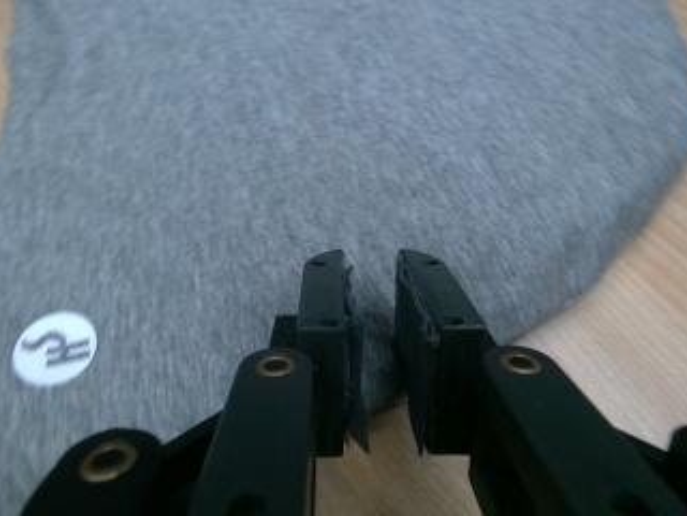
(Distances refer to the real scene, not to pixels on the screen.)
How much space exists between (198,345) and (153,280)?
0.02 m

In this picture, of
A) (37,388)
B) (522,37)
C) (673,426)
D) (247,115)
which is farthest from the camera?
(522,37)

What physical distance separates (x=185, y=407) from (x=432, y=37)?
0.14 metres

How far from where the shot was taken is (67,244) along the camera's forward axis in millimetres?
102

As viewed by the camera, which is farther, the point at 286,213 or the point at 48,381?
the point at 286,213

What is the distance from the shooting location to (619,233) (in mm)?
121

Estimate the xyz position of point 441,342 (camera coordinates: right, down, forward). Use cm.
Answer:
(1.5, 1.3, 7.0)

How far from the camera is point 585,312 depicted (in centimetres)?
11.3

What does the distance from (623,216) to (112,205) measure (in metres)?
0.13

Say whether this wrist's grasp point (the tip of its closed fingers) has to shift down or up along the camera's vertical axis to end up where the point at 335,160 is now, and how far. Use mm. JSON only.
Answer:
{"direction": "up", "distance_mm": 31}

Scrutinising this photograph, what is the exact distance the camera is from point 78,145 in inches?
4.97

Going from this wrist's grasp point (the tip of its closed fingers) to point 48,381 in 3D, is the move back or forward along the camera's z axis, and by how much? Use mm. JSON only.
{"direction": "back", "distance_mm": 24}

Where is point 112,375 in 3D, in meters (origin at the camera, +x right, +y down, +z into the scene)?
(-0.045, 0.023, 0.090)

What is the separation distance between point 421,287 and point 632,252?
7.8 centimetres

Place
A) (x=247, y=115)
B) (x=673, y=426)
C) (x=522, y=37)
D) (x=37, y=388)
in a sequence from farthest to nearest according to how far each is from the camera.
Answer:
(x=522, y=37) > (x=247, y=115) > (x=673, y=426) > (x=37, y=388)

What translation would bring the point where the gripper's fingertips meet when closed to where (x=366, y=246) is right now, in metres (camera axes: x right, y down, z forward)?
(-0.001, -0.009, -0.008)

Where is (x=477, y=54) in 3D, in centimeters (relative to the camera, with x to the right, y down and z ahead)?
(4.2, -6.4, 14.7)

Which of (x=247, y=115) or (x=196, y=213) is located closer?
(x=196, y=213)

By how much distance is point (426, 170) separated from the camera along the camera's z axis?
0.12 metres

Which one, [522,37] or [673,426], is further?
[522,37]

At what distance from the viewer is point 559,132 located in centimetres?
12.6

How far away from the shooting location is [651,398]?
0.11 m

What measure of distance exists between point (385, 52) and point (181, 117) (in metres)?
0.07

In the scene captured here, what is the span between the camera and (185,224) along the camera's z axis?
108 mm

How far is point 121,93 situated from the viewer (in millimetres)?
145

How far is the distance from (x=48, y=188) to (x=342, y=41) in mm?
102

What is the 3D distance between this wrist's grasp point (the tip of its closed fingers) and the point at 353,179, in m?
0.03
